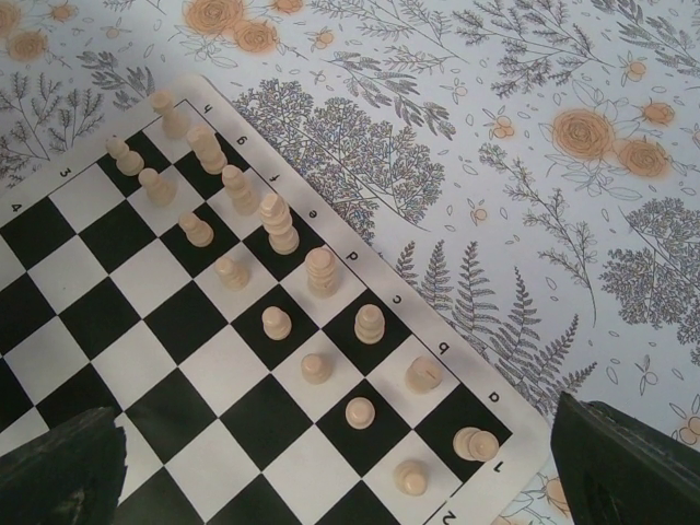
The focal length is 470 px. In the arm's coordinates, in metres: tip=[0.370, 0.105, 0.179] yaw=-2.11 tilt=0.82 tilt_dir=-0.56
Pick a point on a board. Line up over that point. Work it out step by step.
Board: at (65, 312)
Going straight down, the gripper lands at: (346, 444)
Gap right in the image ≈ -0.168 m
Gap up in the image ≈ 0.073 m
Image right, in the arm's axes = (cos(yaw), sin(yaw)) = (cos(-2.11), sin(-2.11)) = (-0.513, -0.858)
Image up, in the arm's axes = (-sin(yaw), cos(yaw)) = (0.858, -0.513)
Move = gap right × image right + gap up × image up = -0.168 × (-0.513, -0.858) + 0.073 × (0.858, -0.513) = (0.149, 0.107) m
Goal = tip + move = (0.370, 0.105) + (0.149, 0.107) = (0.519, 0.212) m
Length of the move = √(0.149² + 0.107²) = 0.183 m
Lined up before the move (within 0.02 m)? 0.183 ≥ 0.02, so no
